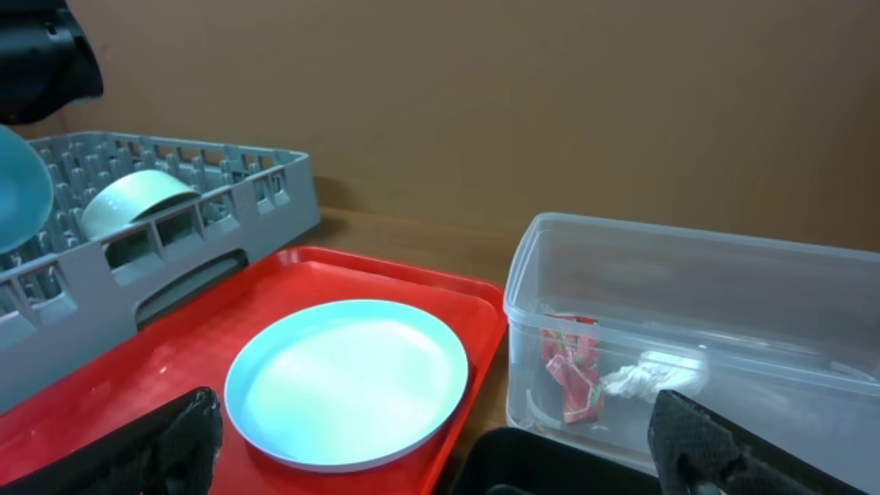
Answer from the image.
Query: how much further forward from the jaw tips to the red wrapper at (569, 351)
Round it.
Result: Around 15 centimetres to go.
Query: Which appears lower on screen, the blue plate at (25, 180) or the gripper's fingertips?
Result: In the shot, the gripper's fingertips appear lower than the blue plate at (25, 180).
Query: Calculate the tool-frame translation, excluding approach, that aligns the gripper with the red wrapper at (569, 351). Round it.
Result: Go 8 centimetres to the right and 10 centimetres down.
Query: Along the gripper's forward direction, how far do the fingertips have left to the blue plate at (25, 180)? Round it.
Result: 26 centimetres in the pointing direction.
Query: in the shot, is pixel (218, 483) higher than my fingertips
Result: No.
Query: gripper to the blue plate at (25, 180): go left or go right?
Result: Hmm, left.
